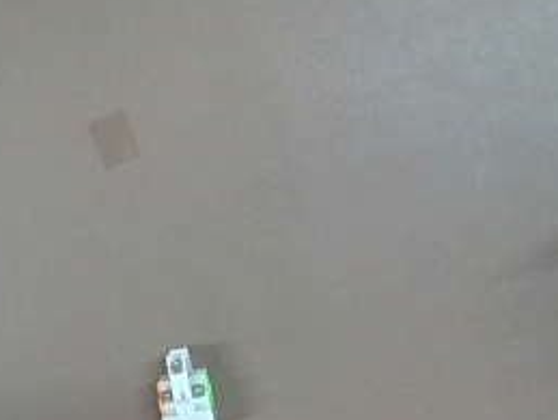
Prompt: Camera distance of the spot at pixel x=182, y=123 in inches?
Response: Maybe 20.1 inches.

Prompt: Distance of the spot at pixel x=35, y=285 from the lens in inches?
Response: Approximately 19.9 inches.

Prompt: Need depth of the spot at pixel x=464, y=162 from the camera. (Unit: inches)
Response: Maybe 20.5 inches.

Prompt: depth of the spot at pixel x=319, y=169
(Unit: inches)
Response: Depth: 20.3 inches.

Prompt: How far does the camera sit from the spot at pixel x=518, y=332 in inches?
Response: That's 20.5 inches.

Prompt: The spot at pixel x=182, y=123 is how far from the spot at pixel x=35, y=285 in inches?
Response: About 5.2 inches apart.

